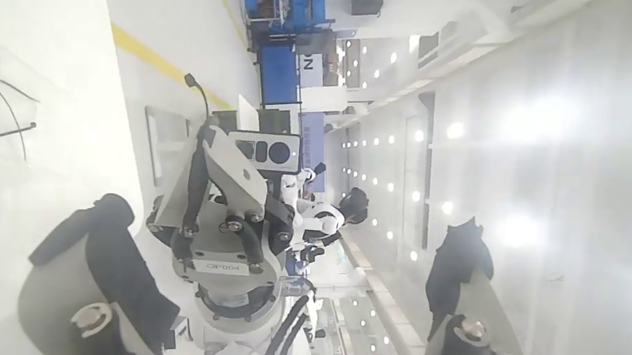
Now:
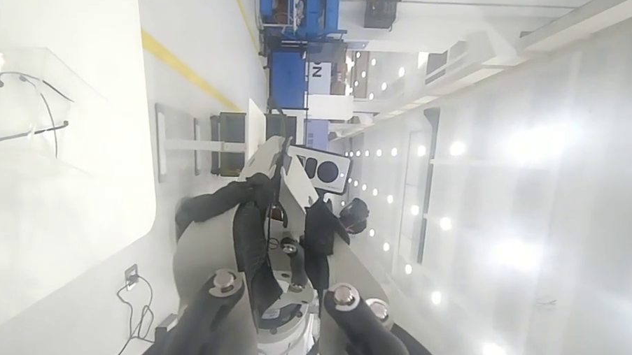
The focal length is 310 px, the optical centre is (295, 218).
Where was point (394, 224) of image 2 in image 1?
[396, 212]
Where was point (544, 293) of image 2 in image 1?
[550, 270]
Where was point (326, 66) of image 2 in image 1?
[317, 57]
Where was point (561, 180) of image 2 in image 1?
[561, 155]
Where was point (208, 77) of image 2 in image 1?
[197, 77]
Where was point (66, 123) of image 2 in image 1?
[33, 124]
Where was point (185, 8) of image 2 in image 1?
[168, 8]
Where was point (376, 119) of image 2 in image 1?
[371, 107]
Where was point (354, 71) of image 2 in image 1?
[346, 61]
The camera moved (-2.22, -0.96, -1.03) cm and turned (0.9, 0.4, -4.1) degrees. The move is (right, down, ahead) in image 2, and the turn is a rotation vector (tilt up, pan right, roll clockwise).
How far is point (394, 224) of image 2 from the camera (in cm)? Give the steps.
Match in image 1: (396, 212)
Lens distortion: small
Corrected for the turn = (396, 212) rotated by (-0.9, -0.4, 4.1) degrees = (394, 224)
Shift in x = 394 - 394 = 0 px, too small to triangulate
Estimated depth: about 716.0 cm
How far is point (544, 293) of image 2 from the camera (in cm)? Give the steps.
Match in image 1: (550, 270)
Lens distortion: small
Corrected for the turn = (550, 270) rotated by (-0.9, -0.4, 4.1) degrees = (543, 293)
Shift in x = 543 - 544 = -1 px, too small to triangulate
Estimated depth: about 423.8 cm
